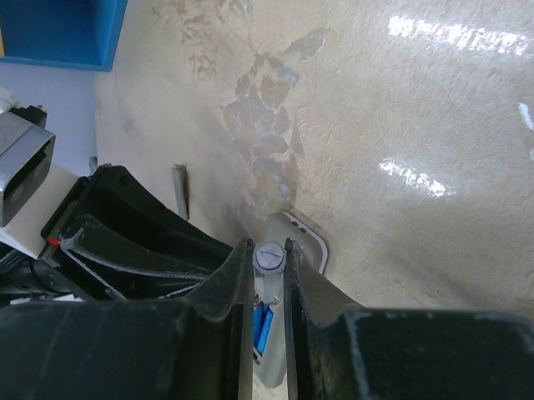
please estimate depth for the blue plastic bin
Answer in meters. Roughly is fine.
0.49
